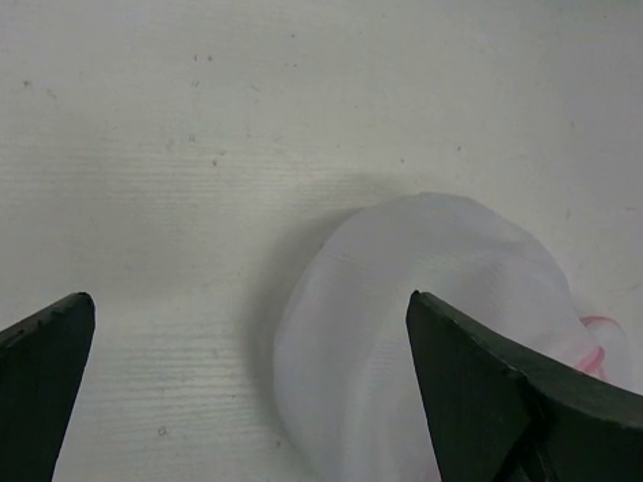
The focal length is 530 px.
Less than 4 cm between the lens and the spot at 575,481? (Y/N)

N

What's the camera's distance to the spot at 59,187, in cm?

25.7 cm

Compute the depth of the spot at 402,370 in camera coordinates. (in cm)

23.6 cm

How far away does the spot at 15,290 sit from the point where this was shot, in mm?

248 mm

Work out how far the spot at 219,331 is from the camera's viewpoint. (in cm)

28.8 cm

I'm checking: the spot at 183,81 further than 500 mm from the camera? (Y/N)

N

